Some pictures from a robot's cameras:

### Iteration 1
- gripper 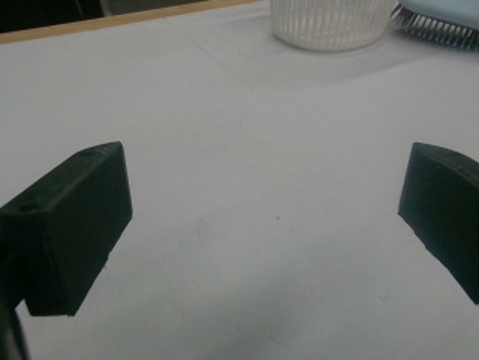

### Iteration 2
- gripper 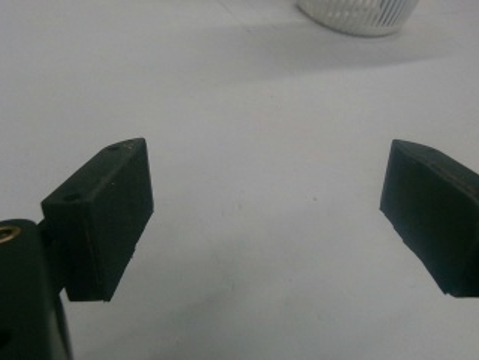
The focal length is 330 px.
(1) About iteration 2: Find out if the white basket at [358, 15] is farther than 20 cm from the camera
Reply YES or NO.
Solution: YES
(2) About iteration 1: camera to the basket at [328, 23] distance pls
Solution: approx. 29.7 cm
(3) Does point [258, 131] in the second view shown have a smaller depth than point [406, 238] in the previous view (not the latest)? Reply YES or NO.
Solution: NO
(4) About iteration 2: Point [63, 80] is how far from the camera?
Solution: approx. 19.9 cm
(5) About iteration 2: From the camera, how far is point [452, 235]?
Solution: approx. 7.9 cm
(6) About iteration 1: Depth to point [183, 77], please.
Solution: approx. 28.3 cm
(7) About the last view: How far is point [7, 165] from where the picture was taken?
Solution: approx. 15.3 cm
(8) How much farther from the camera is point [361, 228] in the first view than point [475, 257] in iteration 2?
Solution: 9.0 cm
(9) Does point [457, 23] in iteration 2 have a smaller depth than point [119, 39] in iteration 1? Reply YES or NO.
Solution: NO
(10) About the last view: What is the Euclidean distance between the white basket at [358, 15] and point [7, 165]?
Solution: approx. 30.0 cm
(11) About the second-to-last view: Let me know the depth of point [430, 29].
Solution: approx. 34.1 cm
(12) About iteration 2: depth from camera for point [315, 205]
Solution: approx. 17.1 cm
